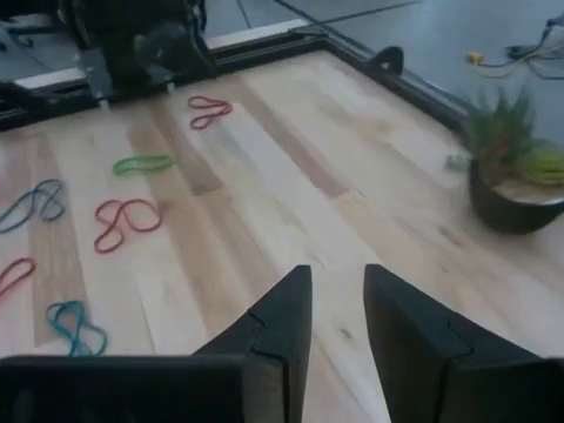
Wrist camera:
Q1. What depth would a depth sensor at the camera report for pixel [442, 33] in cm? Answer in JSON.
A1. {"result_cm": 296.6}

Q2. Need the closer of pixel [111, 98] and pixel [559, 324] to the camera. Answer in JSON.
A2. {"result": "pixel [559, 324]"}

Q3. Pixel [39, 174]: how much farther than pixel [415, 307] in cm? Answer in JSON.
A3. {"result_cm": 42.9}

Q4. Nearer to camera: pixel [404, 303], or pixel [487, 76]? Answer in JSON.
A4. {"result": "pixel [404, 303]"}

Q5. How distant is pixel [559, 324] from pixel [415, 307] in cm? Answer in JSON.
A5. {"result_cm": 32.5}

